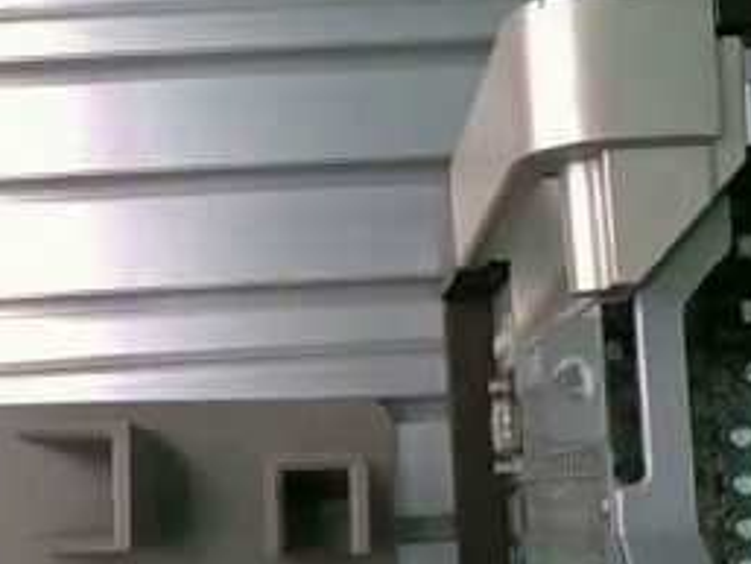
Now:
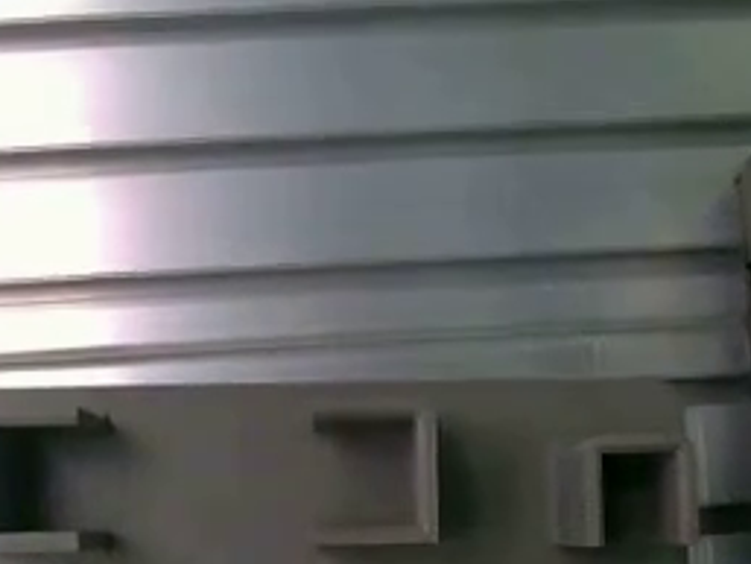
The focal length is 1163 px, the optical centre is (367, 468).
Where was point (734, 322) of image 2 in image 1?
[445, 347]
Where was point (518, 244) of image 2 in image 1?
[244, 275]
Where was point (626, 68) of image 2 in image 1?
[346, 112]
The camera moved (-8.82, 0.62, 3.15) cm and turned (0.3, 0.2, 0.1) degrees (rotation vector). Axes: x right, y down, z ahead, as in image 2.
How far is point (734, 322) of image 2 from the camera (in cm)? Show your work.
Match in image 1: (445, 347)
Lens distortion: small
With the camera's turn undone = (445, 347) rotated by (-0.3, -0.2, -0.1) degrees = (441, 353)
Shift in x = 441 - 734 = -293 px
Pixels from centre = 441 - 367 = 74 px
Depth = (focal length * move right - pixels from centre * move ahead) / shift = (1163 * (-8.82) - 74 * 3.15) / (-293) = (-10257.66 - 233.1) / (-293) = -10490.76 / (-293) = 35.8 cm
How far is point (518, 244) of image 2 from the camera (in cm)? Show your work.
Match in image 1: (244, 275)
Lens distortion: small
With the camera's turn undone = (244, 275) rotated by (-0.3, -0.2, -0.1) degrees = (240, 281)
Shift in x = 240 - 518 = -278 px
Pixels from centre = 240 - 367 = -127 px
Depth = (focal length * move right - pixels from centre * move ahead) / shift = (1163 * (-8.82) - (-127) * 3.15) / (-278) = (-10257.66 - (-400.05)) / (-278) = -9857.61 / (-278) = 35.5 cm
